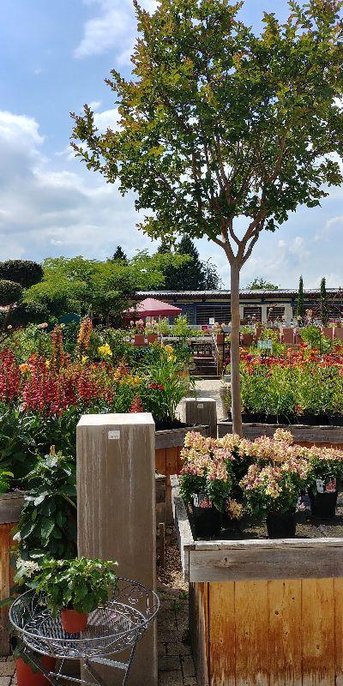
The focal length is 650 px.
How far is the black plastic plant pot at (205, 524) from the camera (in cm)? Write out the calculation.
Endpoints: (206, 507), (206, 538)
True size ≈ 16.0 cm
Size in pixels = 538 - 507 = 31 px
Depth = focal length × true size / size in pixels = 650 × 16.0 / 31 = 335.5 cm
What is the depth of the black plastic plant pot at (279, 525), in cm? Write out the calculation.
Endpoints: (266, 525), (296, 525)
True size ≈ 15.0 cm
Size in pixels = 296 - 266 = 30 px
Depth = focal length × true size / size in pixels = 650 × 15.0 / 30 = 325.0 cm
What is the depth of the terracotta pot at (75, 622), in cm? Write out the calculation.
Endpoints: (60, 621), (87, 621)
True size ≈ 11.0 cm
Size in pixels = 87 - 60 = 27 px
Depth = focal length × true size / size in pixels = 650 × 11.0 / 27 = 264.8 cm
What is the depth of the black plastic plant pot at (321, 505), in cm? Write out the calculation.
Endpoints: (308, 497), (337, 497)
True size ≈ 16.2 cm
Size in pixels = 337 - 308 = 29 px
Depth = focal length × true size / size in pixels = 650 × 16.2 / 29 = 363.1 cm
